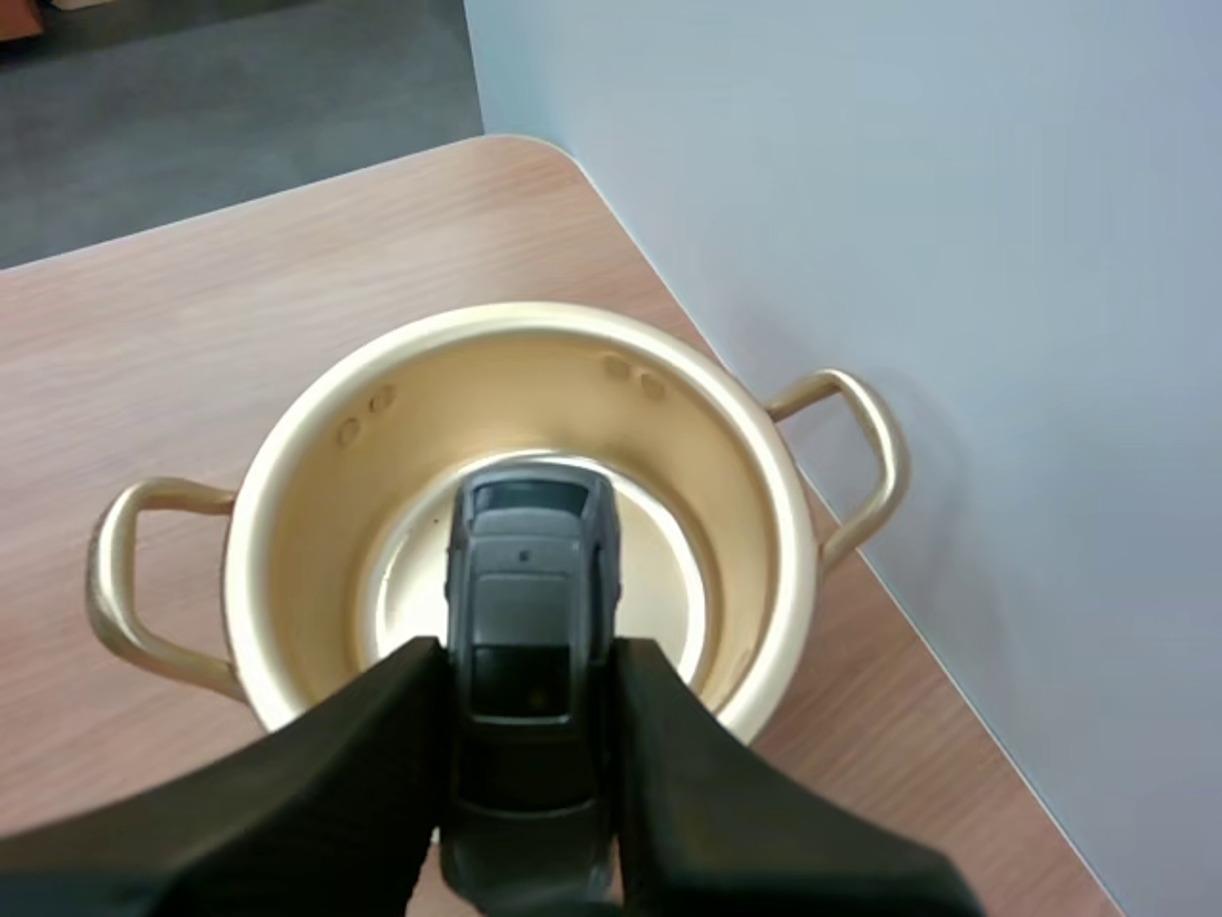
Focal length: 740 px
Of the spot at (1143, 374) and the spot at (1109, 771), the spot at (1143, 374) is higher.
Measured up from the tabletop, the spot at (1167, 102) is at 18.8 cm.
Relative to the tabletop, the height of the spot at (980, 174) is 15.4 cm.
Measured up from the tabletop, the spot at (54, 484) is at 0.0 cm.
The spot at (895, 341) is 9.5 cm above the tabletop.
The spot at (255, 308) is 0.0 cm above the tabletop.
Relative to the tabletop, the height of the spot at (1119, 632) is 8.6 cm.
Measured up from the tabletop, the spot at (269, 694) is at 7.4 cm.
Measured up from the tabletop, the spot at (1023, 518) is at 8.7 cm.
